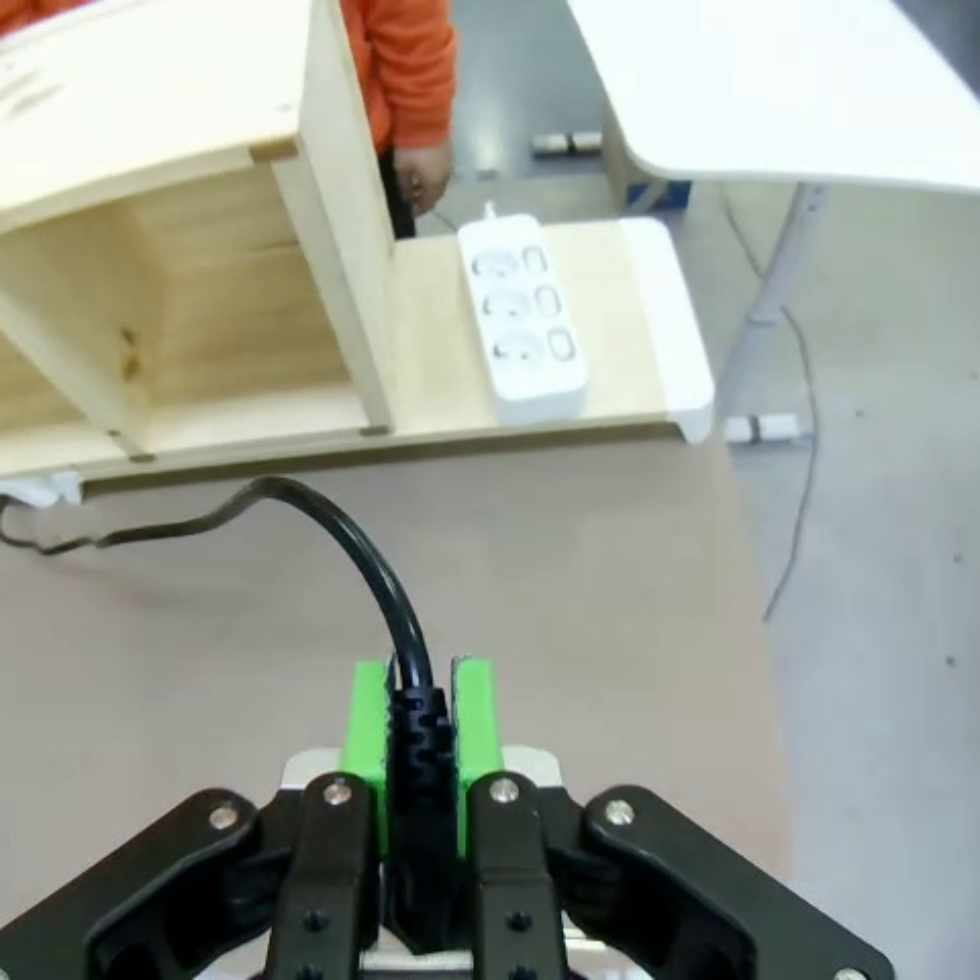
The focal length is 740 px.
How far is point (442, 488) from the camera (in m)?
0.588
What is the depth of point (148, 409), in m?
0.565
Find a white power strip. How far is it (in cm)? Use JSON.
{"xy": [531, 346], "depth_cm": 52.1}
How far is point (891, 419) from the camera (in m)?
1.472
